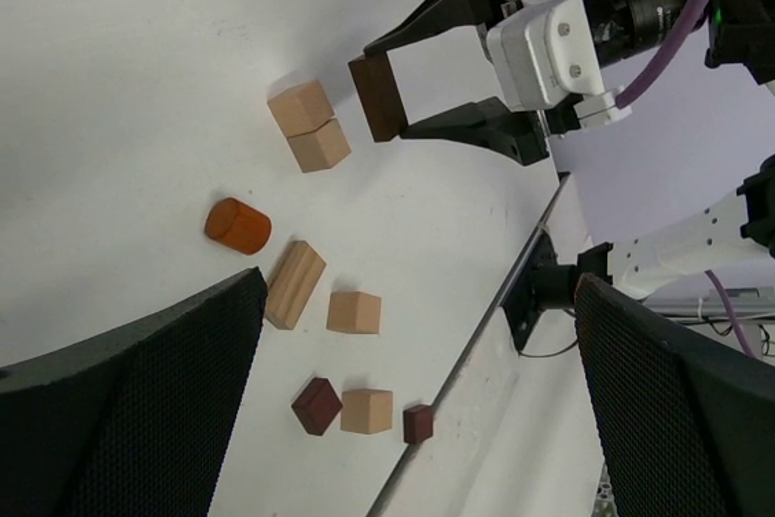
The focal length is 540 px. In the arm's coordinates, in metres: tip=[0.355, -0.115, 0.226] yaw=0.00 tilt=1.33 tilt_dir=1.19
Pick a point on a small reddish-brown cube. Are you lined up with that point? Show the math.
Small reddish-brown cube: at (316, 406)
Spot straight below the gripper: (58, 305)
Gap right in the picture ≈ 0.175 m
Gap up in the picture ≈ -0.060 m
Picture right, in the arm's axes = (cos(yaw), sin(yaw)) = (cos(0.00), sin(0.00)) = (1.000, 0.000)
Picture up, in the arm's axes = (-sin(yaw), cos(yaw)) = (0.000, 1.000)
Move = gap right × picture right + gap up × picture up = 0.175 × (1.000, 0.000) + (-0.060) × (0.000, 1.000) = (0.175, -0.060) m
Target = tip + move = (0.355, -0.115) + (0.175, -0.060) = (0.530, -0.175) m
Length of the move = √(0.175² + (-0.060)²) = 0.185 m
Lined up (within 0.02 m)? 0.185 ≥ 0.02, so no
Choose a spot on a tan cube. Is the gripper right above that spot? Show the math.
Tan cube: at (355, 312)
Spot straight below the gripper: (58, 305)
Gap right in the picture ≈ 0.196 m
Gap up in the picture ≈ 0.009 m
Picture right, in the arm's axes = (cos(yaw), sin(yaw)) = (cos(0.00), sin(0.00)) = (1.000, 0.000)
Picture up, in the arm's axes = (-sin(yaw), cos(yaw)) = (0.000, 1.000)
Move = gap right × picture right + gap up × picture up = 0.196 × (1.000, 0.000) + 0.009 × (0.000, 1.000) = (0.196, 0.009) m
Target = tip + move = (0.355, -0.115) + (0.196, 0.009) = (0.551, -0.106) m
Length of the move = √(0.196² + 0.009²) = 0.196 m
Lined up (within 0.02 m)? 0.196 ≥ 0.02, so no
